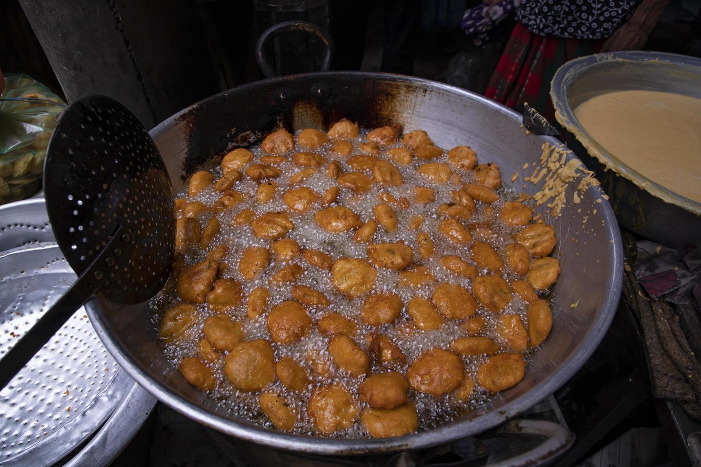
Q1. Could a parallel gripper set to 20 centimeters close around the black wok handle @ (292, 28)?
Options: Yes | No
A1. Yes

